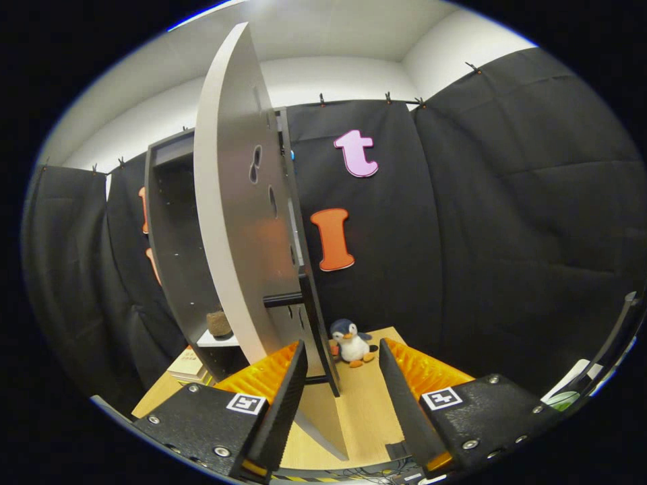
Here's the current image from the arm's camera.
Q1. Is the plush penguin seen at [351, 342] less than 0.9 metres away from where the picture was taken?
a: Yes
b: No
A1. a

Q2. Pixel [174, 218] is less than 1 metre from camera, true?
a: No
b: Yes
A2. b

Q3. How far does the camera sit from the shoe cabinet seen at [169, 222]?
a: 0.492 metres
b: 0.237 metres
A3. a

